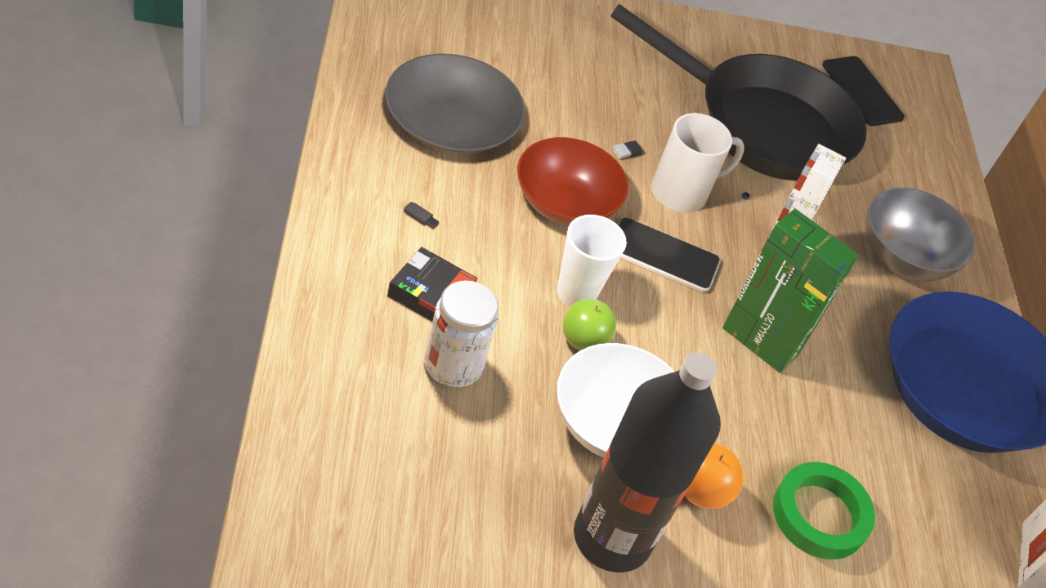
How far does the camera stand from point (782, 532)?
55.96 inches

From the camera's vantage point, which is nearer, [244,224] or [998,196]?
[998,196]

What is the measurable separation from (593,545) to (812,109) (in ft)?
2.826

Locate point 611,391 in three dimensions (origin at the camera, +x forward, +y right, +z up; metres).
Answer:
(1.490, 0.103, -0.113)

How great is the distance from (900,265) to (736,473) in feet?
1.450

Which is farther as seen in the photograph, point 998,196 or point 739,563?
point 998,196

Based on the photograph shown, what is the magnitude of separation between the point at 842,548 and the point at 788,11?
8.189 ft

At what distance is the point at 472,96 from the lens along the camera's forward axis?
1765mm

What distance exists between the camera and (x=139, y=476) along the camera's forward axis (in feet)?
7.556

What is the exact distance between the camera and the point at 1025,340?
1.647 m

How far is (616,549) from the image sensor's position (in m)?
1.312

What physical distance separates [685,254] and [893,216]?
323 millimetres

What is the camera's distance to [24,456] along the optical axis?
7.493 ft

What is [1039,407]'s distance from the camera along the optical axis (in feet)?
5.279

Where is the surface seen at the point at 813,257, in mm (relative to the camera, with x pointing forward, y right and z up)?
(1437, 326, 41)

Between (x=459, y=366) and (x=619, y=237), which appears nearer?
(x=459, y=366)

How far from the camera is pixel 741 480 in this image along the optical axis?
4.572 feet
